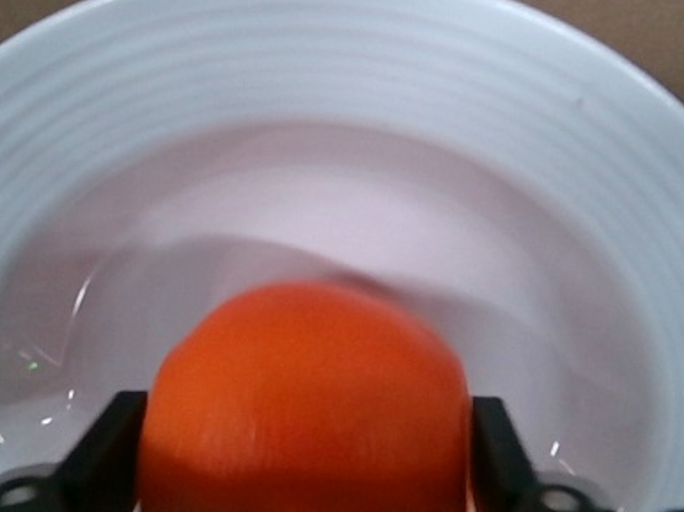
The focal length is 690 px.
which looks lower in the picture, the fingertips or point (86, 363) the fingertips
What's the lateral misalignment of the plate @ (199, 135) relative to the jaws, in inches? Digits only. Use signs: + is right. -0.9
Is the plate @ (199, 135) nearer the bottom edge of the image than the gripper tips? no
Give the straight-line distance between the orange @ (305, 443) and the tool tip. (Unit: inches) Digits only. 1.8
